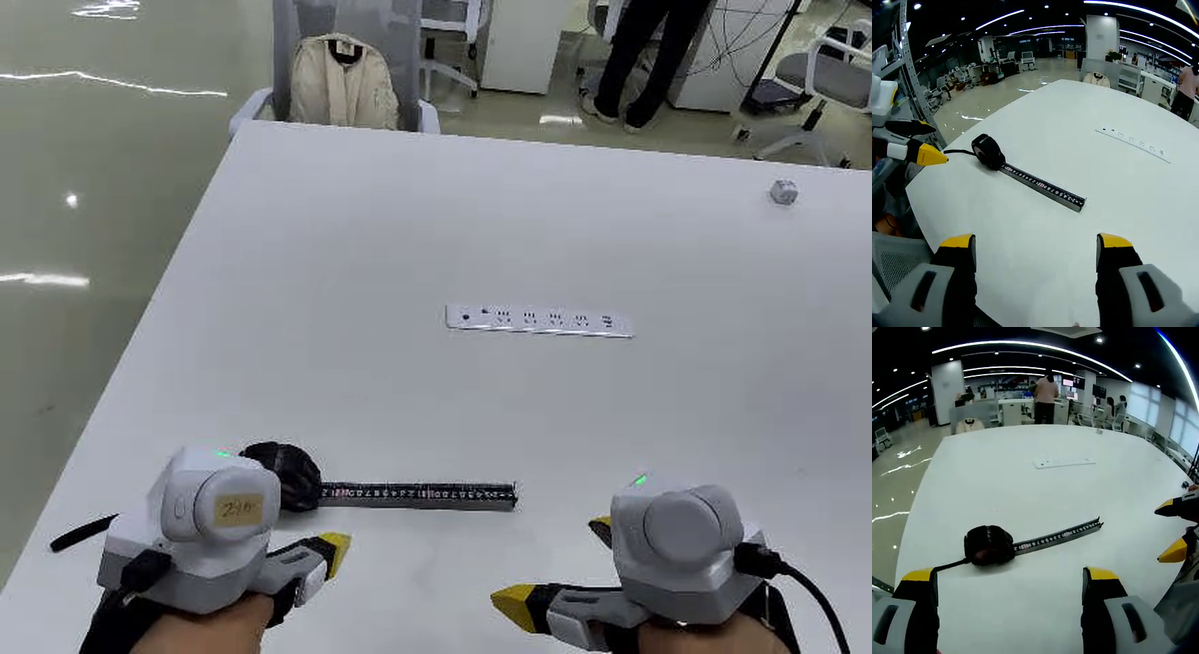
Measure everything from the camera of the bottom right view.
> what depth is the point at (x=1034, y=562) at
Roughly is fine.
Around 0.26 m.
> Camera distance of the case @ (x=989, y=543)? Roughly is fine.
Approximately 0.21 m.
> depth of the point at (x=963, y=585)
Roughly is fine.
Estimated at 0.21 m.
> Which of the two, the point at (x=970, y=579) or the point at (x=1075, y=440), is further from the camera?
The farther one is the point at (x=1075, y=440).
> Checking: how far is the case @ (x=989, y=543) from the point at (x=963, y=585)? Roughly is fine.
It's about 0.11 m.
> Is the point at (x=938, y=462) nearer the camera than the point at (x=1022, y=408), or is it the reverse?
The closer one is the point at (x=938, y=462).
